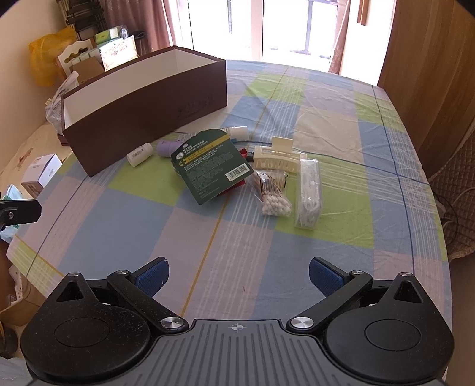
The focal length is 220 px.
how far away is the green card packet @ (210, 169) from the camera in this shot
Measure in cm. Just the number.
30.9
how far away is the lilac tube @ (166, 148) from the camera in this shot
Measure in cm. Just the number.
36.3
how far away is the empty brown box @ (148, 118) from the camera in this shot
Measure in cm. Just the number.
37.3
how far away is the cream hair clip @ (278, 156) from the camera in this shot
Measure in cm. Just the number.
33.8
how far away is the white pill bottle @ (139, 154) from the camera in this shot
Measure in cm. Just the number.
36.3
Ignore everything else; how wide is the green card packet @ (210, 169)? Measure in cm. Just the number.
8.9
